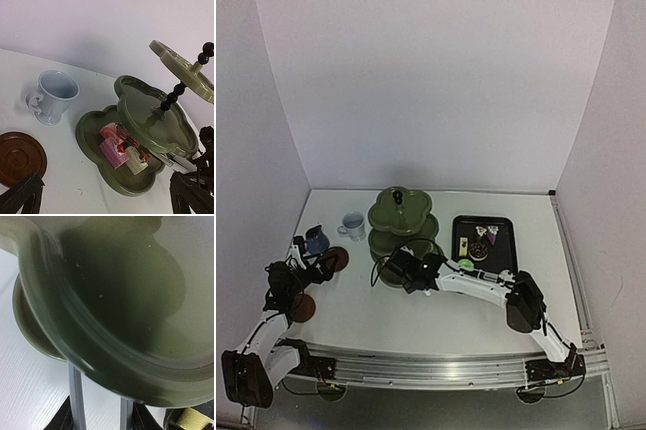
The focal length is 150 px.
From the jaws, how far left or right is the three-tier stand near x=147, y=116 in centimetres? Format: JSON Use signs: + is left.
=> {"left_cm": -7.9}
